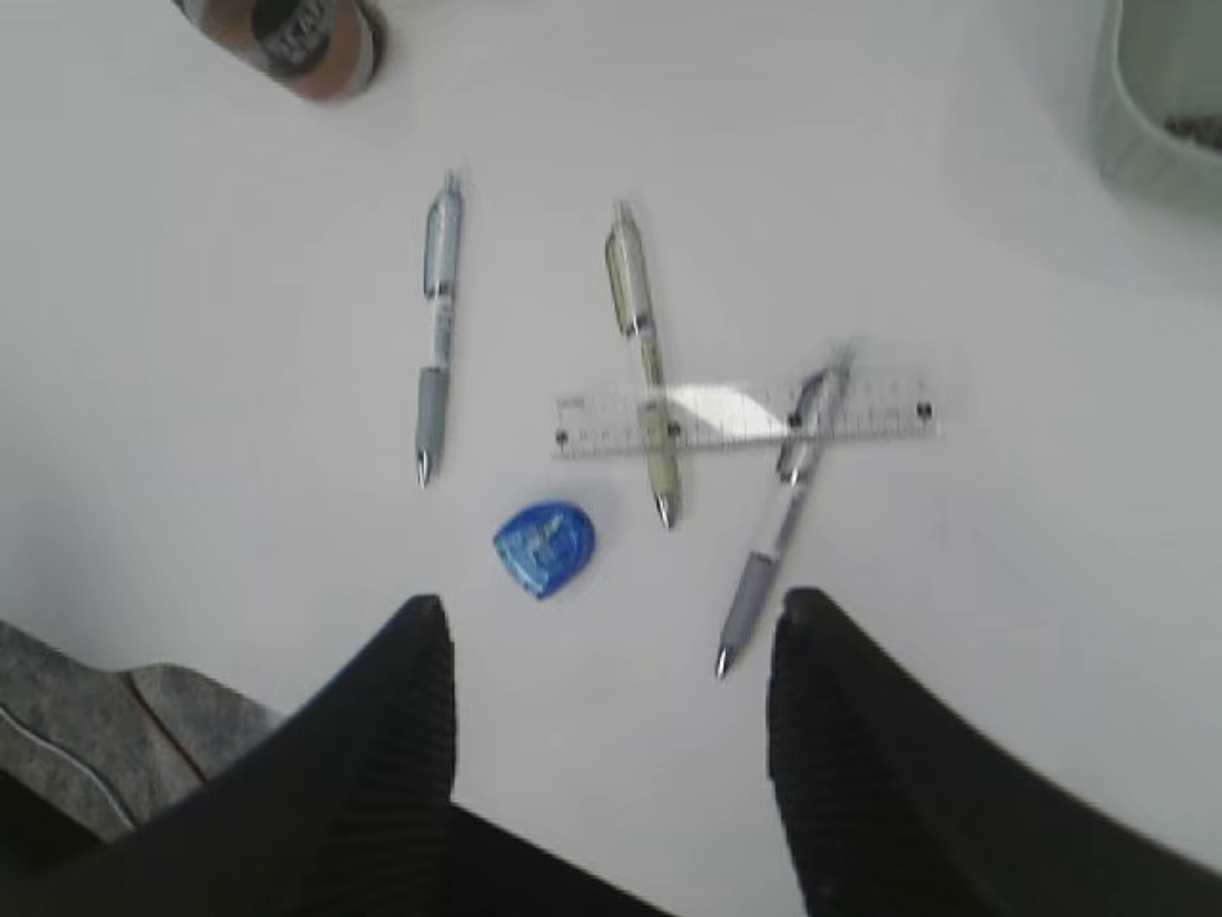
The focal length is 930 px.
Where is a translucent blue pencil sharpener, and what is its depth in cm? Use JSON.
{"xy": [545, 545], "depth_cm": 40.3}
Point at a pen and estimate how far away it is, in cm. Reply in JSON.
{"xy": [625, 256], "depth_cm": 40.6}
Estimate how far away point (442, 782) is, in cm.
11.1
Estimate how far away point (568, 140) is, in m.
0.43
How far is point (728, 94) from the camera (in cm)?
40.7
